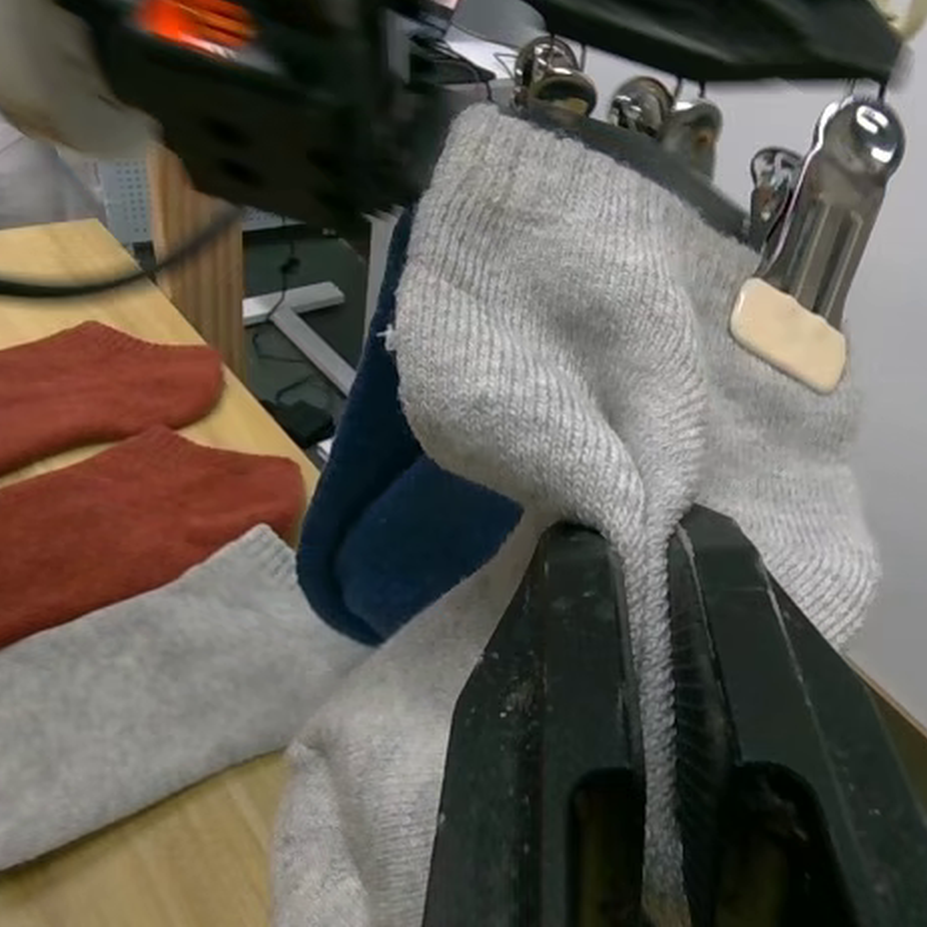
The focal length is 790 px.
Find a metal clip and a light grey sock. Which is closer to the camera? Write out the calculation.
Metal clip: pixel (813, 251), depth ≈ 12.6 cm
Light grey sock: pixel (79, 725), depth ≈ 27.6 cm
Comparison: 12.6 < 27.6
Closer: metal clip
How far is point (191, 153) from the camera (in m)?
0.13
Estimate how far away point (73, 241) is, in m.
0.52
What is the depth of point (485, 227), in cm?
10.4
